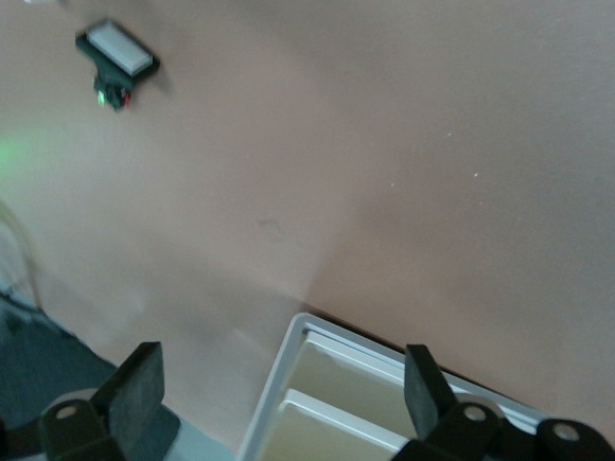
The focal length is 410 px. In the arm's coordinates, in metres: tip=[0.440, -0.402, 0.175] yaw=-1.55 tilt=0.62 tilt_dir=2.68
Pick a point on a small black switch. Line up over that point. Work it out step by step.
Small black switch: at (118, 52)
Going straight down, the gripper lands at: (370, 156)
Gap right in the picture ≈ -0.185 m
Gap up in the picture ≈ 0.070 m
Picture right, in the arm's axes = (cos(yaw), sin(yaw)) = (cos(-1.55), sin(-1.55)) = (0.021, -1.000)
Picture up, in the arm's axes = (-sin(yaw), cos(yaw)) = (1.000, 0.021)
Move = gap right × picture right + gap up × picture up = -0.185 × (0.021, -1.000) + 0.070 × (1.000, 0.021) = (0.066, 0.186) m
New position = tip + move = (0.440, -0.402) + (0.066, 0.186) = (0.506, -0.216) m
Length of the move = √(0.066² + 0.186²) = 0.197 m
Already lined up (within 0.02 m)? 0.197 ≥ 0.02, so no
